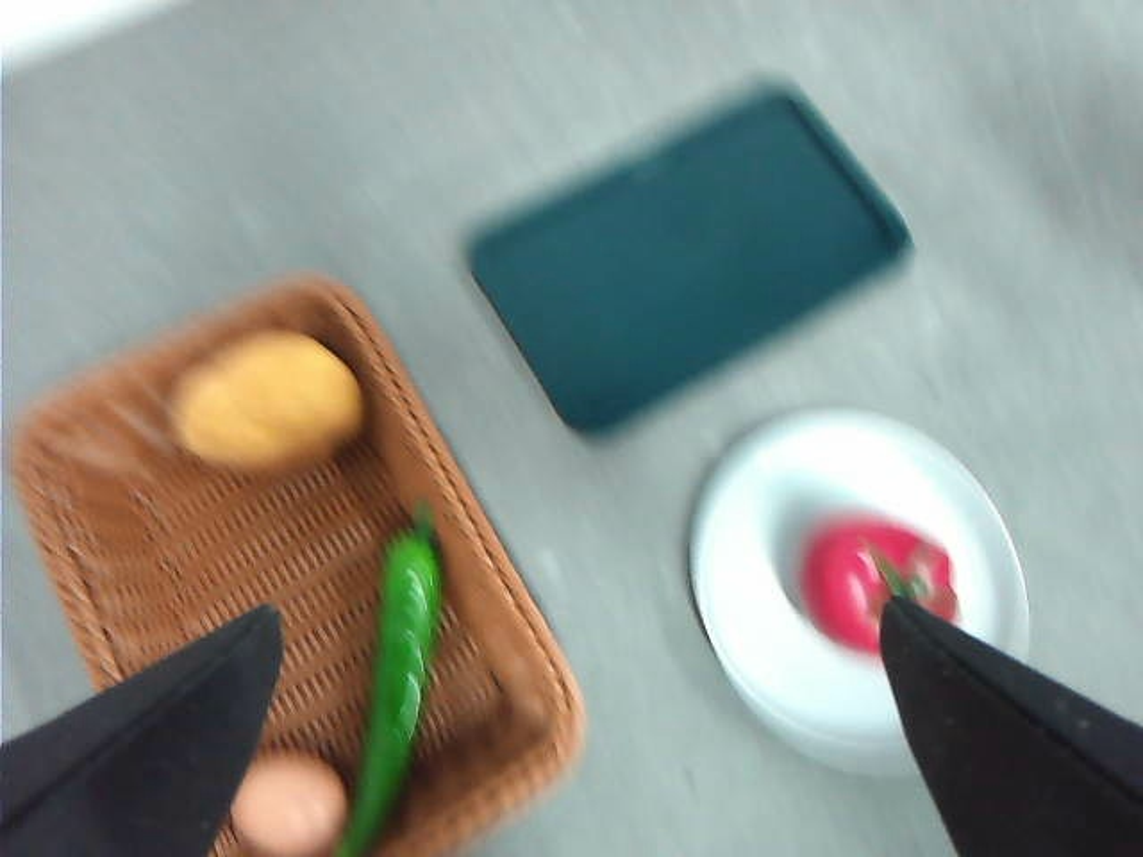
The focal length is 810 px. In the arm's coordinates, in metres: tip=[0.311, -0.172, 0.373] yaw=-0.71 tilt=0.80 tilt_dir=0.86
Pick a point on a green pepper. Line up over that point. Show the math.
Green pepper: at (411, 607)
Where the gripper would land: (589, 758)
Gap right in the image ≈ -0.093 m
Gap up in the image ≈ 0.069 m
Image right, in the arm's axes = (cos(yaw), sin(yaw)) = (cos(-0.71), sin(-0.71)) = (0.758, -0.652)
Image up, in the arm's axes = (-sin(yaw), cos(yaw)) = (0.652, 0.758)
Move = gap right × image right + gap up × image up = -0.093 × (0.758, -0.652) + 0.069 × (0.652, 0.758) = (-0.026, 0.113) m
New position = tip + move = (0.311, -0.172) + (-0.026, 0.113) = (0.285, -0.059) m
Length of the move = √((-0.026)² + 0.113²) = 0.116 m
Lined up to begin with (within 0.02 m)? 0.116 ≥ 0.02, so no
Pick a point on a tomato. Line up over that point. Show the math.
Tomato: at (867, 561)
Where the gripper would land: (589, 758)
Gap right in the image ≈ 0.152 m
Gap up in the image ≈ 0.098 m
Image right, in the arm's axes = (cos(yaw), sin(yaw)) = (cos(-0.71), sin(-0.71)) = (0.758, -0.652)
Image up, in the arm's axes = (-sin(yaw), cos(yaw)) = (0.652, 0.758)
Move = gap right × image right + gap up × image up = 0.152 × (0.758, -0.652) + 0.098 × (0.652, 0.758) = (0.179, -0.025) m
New position = tip + move = (0.311, -0.172) + (0.179, -0.025) = (0.490, -0.197) m
Length of the move = √(0.179² + (-0.025)²) = 0.181 m
Lined up to begin with (within 0.02 m)? 0.181 ≥ 0.02, so no
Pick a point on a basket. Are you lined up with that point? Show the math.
Basket: at (165, 545)
Where the gripper would land: (589, 758)
Gap right in the image ≈ -0.241 m
Gap up in the image ≈ 0.112 m
Image right, in the arm's axes = (cos(yaw), sin(yaw)) = (cos(-0.71), sin(-0.71)) = (0.758, -0.652)
Image up, in the arm's axes = (-sin(yaw), cos(yaw)) = (0.652, 0.758)
Move = gap right × image right + gap up × image up = -0.241 × (0.758, -0.652) + 0.112 × (0.652, 0.758) = (-0.110, 0.242) m
New position = tip + move = (0.311, -0.172) + (-0.110, 0.242) = (0.201, 0.070) m
Length of the move = √((-0.110)² + 0.242²) = 0.266 m
Lined up (within 0.02 m)? 0.266 ≥ 0.02, so no
